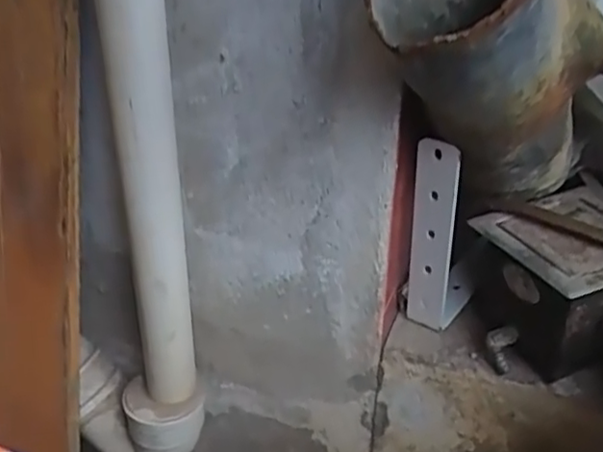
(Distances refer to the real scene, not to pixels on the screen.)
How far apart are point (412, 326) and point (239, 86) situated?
287 mm

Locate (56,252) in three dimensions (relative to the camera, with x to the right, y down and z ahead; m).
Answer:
(-0.199, 0.022, 0.537)

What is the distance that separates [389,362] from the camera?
0.60 m

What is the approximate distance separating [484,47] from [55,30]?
36.7 cm

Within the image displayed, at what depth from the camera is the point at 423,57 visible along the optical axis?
1.102 ft

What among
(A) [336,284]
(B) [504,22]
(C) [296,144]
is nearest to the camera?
(B) [504,22]

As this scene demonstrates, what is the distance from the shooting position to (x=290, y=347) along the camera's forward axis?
642mm

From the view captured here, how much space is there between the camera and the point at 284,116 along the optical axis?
52.5 cm

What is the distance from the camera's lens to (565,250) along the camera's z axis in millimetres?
535

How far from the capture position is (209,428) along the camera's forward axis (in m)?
0.76

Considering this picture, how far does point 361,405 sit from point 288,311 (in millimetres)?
124

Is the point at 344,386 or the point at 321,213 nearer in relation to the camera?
the point at 321,213

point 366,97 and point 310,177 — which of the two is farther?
point 310,177

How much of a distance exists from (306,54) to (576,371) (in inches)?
14.47

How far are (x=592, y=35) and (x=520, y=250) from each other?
0.623 ft

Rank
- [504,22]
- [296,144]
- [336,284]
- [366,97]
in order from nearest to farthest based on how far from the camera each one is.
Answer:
[504,22]
[366,97]
[296,144]
[336,284]

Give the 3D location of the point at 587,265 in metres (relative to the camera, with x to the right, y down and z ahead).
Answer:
(0.231, 0.032, 0.518)

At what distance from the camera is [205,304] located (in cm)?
65.4

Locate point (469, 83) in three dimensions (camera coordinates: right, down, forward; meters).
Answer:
(0.097, -0.082, 0.370)

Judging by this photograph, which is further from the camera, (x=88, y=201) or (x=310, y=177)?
(x=88, y=201)

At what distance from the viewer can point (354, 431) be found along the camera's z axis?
0.67 metres

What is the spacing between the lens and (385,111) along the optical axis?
47.7 cm

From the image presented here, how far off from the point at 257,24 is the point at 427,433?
41.6cm
